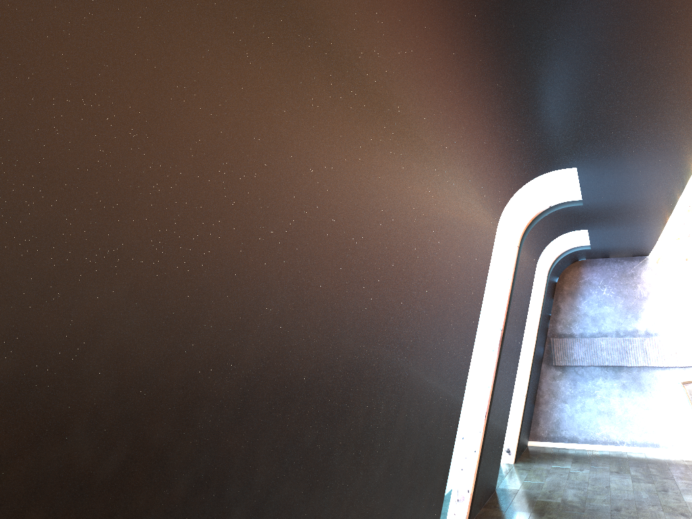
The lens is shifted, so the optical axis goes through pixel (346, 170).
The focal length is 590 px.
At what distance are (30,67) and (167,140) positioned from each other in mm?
358

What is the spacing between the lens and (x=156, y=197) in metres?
1.31

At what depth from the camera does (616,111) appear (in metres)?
3.57

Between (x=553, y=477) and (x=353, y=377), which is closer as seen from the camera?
(x=353, y=377)

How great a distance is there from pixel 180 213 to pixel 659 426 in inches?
407

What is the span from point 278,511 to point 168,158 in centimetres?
142

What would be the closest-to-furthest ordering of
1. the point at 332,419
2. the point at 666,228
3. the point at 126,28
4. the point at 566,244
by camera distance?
the point at 126,28 < the point at 332,419 < the point at 666,228 < the point at 566,244

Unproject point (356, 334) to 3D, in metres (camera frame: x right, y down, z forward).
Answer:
(0.04, 0.68, 2.46)

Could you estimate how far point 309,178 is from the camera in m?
1.92

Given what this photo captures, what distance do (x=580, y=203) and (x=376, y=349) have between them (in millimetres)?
4052

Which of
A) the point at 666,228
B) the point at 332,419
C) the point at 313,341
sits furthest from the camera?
the point at 666,228

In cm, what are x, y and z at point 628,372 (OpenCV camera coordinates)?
(461, 330, 969)

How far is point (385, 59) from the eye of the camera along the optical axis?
7.45 ft

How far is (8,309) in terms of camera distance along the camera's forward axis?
1.03 metres

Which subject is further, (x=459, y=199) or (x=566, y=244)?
(x=566, y=244)

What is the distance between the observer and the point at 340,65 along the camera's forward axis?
6.54 ft

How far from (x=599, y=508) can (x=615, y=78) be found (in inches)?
207

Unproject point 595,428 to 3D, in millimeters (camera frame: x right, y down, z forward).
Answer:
(4075, 4202, 9672)

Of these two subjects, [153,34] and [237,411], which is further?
[237,411]

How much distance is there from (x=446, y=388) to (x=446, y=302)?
74cm

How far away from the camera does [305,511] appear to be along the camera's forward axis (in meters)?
2.26

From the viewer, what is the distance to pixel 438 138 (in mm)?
3035

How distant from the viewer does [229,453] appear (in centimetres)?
172
